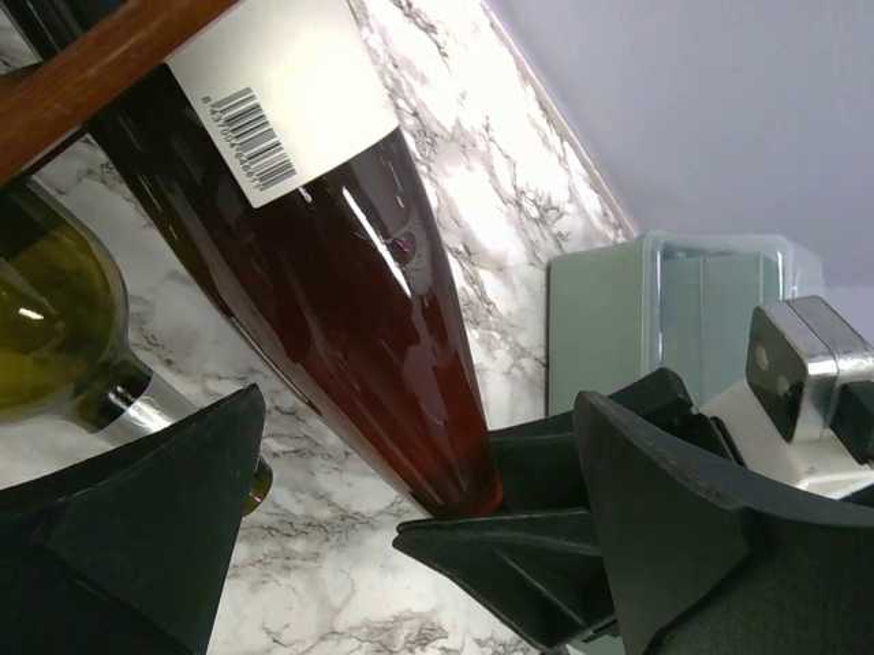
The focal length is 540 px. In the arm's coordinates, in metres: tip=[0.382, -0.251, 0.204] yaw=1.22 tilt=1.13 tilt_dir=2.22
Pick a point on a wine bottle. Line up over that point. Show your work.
Wine bottle: pixel (342, 313)
Going straight down, the gripper lands at: (373, 396)
Offset right in the image ≈ -0.015 m
Offset up in the image ≈ 0.024 m
Image right, in the arm's axes = (cos(yaw), sin(yaw)) = (cos(1.22), sin(1.22)) = (0.344, 0.939)
Image up, in the arm's axes = (-sin(yaw), cos(yaw)) = (-0.939, 0.344)
Move = offset right * image right + offset up * image up = -0.015 * (0.344, 0.939) + 0.024 * (-0.939, 0.344) = (-0.028, -0.006) m
Goal = tip + move = (0.382, -0.251) + (-0.028, -0.006) = (0.354, -0.257) m
Length of the move = sqrt((-0.028)^2 + (-0.006)^2) = 0.029 m
Already lined up (within 0.02 m)? 0.029 >= 0.02, so no
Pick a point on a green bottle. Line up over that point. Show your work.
Green bottle: pixel (55, 328)
Going straight down, the gripper lands at: (373, 396)
Offset right in the image ≈ -0.064 m
Offset up in the image ≈ 0.020 m
Image right, in the arm's axes = (cos(yaw), sin(yaw)) = (cos(1.22), sin(1.22)) = (0.344, 0.939)
Image up, in the arm's axes = (-sin(yaw), cos(yaw)) = (-0.939, 0.344)
Move = offset right * image right + offset up * image up = -0.064 * (0.344, 0.939) + 0.020 * (-0.939, 0.344) = (-0.041, -0.053) m
Goal = tip + move = (0.382, -0.251) + (-0.041, -0.053) = (0.341, -0.304) m
Length of the move = sqrt((-0.041)^2 + (-0.053)^2) = 0.067 m
Already lined up (within 0.02 m)? 0.067 >= 0.02, so no
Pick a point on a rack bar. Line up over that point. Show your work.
Rack bar: pixel (94, 74)
Going straight down, the gripper lands at: (373, 396)
Offset right in the image ≈ -0.080 m
Offset up in the image ≈ 0.061 m
Image right, in the arm's axes = (cos(yaw), sin(yaw)) = (cos(1.22), sin(1.22)) = (0.344, 0.939)
Image up, in the arm's axes = (-sin(yaw), cos(yaw)) = (-0.939, 0.344)
Move = offset right * image right + offset up * image up = -0.080 * (0.344, 0.939) + 0.061 * (-0.939, 0.344) = (-0.085, -0.054) m
Goal = tip + move = (0.382, -0.251) + (-0.085, -0.054) = (0.297, -0.305) m
Length of the move = sqrt((-0.085)^2 + (-0.054)^2) = 0.101 m
Already lined up (within 0.02 m)? 0.101 >= 0.02, so no
